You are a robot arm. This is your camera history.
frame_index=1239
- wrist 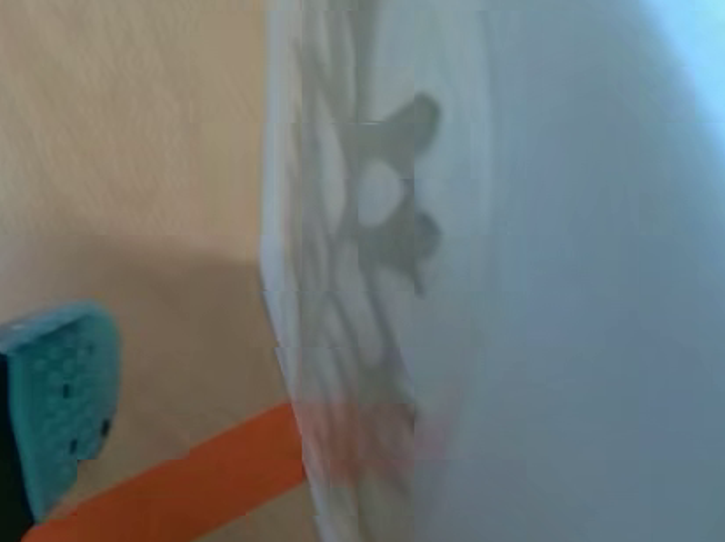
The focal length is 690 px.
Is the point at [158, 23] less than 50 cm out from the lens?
yes
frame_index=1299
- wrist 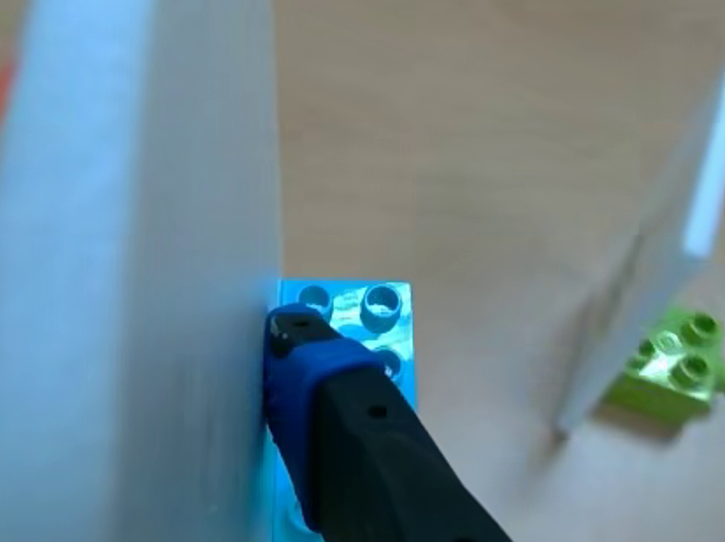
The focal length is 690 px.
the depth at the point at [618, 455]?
22.2 cm
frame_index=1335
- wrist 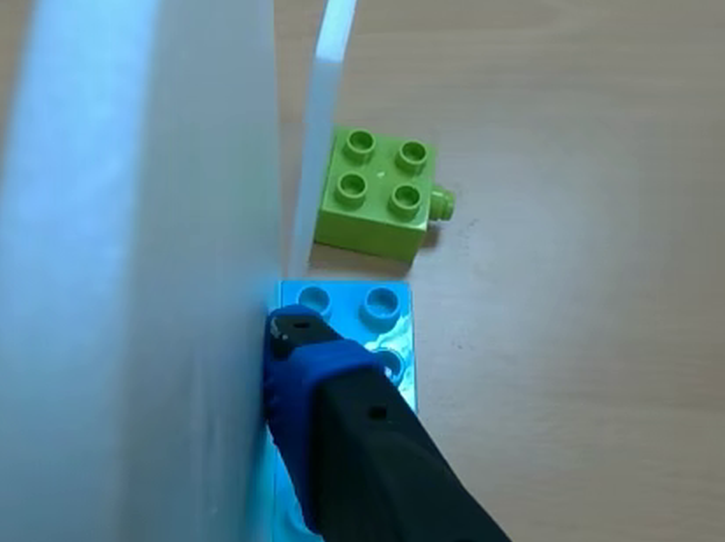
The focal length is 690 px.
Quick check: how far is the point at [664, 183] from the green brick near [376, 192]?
11.3 cm
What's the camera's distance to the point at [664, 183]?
25.2 cm
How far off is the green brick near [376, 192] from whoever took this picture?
20.6 cm
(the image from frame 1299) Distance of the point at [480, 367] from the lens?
24.2 cm
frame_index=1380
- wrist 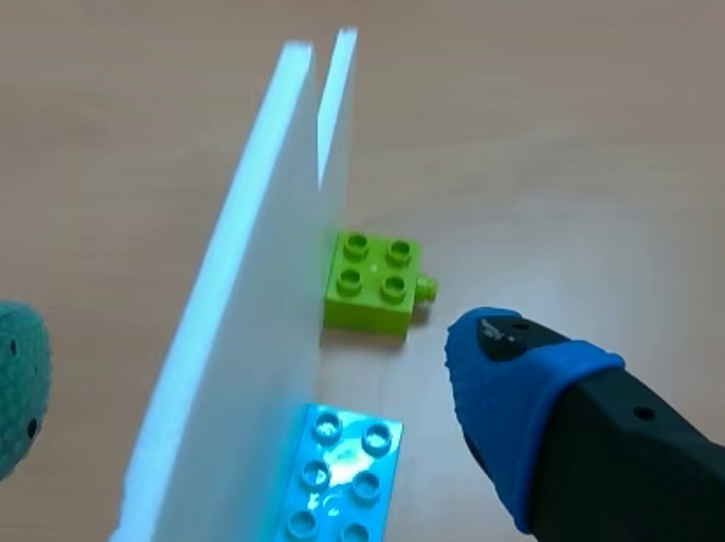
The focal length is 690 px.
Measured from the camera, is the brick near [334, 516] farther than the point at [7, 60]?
no
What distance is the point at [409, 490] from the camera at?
23.2 cm
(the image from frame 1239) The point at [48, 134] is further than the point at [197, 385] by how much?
3.2 cm
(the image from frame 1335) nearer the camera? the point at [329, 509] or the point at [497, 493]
the point at [329, 509]
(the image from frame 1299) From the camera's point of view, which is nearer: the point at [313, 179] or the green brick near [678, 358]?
the green brick near [678, 358]
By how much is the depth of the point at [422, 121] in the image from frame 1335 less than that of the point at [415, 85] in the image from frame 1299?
7.6 cm
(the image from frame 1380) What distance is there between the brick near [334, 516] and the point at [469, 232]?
14.1 cm
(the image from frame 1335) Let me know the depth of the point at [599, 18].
28.8 cm
